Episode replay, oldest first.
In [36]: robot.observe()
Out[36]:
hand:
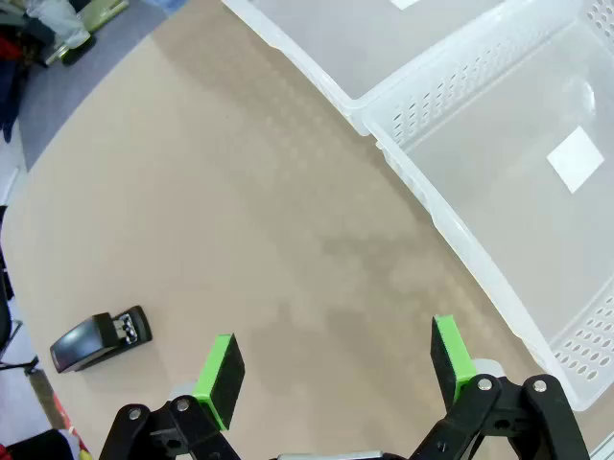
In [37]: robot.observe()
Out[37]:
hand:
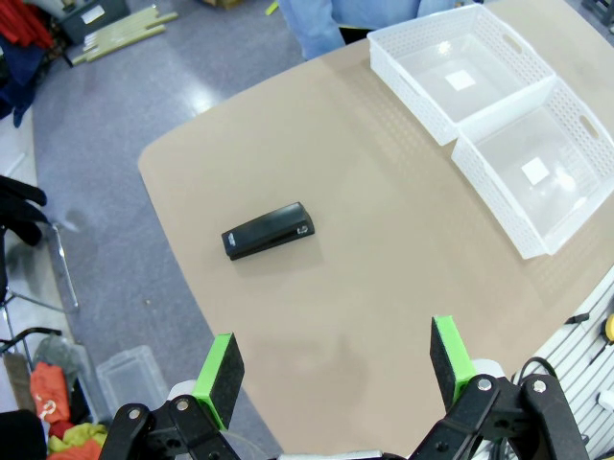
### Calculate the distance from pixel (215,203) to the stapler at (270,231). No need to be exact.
12cm

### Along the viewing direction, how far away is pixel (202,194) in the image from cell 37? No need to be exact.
50cm

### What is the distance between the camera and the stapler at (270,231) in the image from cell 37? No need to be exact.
43cm

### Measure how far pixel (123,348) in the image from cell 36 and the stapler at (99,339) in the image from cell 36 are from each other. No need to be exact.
5cm

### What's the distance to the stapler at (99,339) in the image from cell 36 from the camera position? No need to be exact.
23cm

